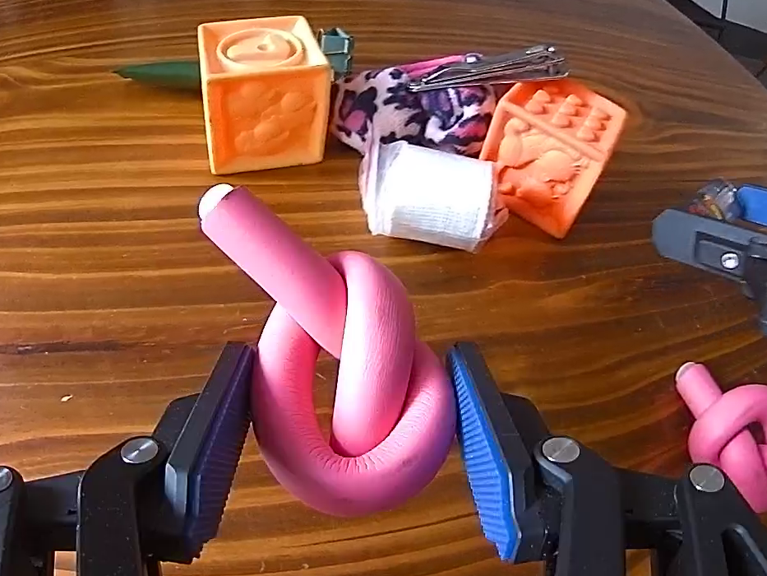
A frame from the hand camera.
Do you know how wide the orange studded block at (266, 75) is?
A: 10.1 centimeters B: 2.8 centimeters C: 19.1 centimeters D: 5.3 centimeters
D
Which is the closer of the two, the white roll or the knotted pink foam rod at (344, 305)?
A: the knotted pink foam rod B: the white roll
A
How far away from the viewer does the orange studded block at (266, 75) sit?
A: 36.1 centimeters B: 19.9 centimeters
B
